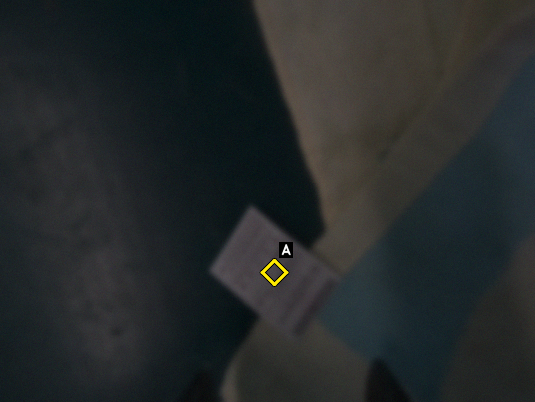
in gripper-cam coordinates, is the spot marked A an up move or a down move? up
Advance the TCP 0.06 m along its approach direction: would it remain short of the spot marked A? no
